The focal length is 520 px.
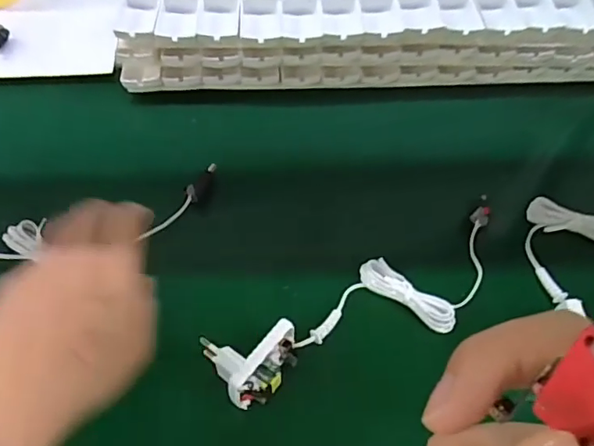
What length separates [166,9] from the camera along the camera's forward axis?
522mm

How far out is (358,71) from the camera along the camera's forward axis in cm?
53.3

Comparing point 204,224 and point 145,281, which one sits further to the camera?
point 204,224

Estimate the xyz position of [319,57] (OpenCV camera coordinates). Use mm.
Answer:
(22, -164, 519)

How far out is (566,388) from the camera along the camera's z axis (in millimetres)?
122

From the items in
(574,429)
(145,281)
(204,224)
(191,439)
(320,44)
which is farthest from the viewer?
(204,224)

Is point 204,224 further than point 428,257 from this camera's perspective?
Yes

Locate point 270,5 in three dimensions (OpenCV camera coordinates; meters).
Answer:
(-0.027, -0.218, 0.522)

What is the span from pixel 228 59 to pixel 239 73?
0.023 metres

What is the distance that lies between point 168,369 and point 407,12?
1.344ft

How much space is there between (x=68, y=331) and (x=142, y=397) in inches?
6.67

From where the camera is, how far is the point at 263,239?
1.855 ft

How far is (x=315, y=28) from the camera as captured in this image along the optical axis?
50.6 cm

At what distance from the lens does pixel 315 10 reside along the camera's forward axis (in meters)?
0.524

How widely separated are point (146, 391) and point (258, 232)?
0.221 meters

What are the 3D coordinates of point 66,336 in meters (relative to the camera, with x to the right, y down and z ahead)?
(-0.110, 0.054, 0.244)

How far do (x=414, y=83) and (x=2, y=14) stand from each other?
1.543ft

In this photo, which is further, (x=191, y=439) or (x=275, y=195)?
(x=275, y=195)

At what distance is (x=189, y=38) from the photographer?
493 millimetres

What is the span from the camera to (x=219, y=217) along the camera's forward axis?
56.9cm

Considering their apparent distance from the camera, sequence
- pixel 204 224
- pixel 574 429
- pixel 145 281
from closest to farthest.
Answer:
pixel 574 429 < pixel 145 281 < pixel 204 224

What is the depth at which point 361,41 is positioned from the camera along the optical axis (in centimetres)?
50.9

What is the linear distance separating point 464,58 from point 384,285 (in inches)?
10.99
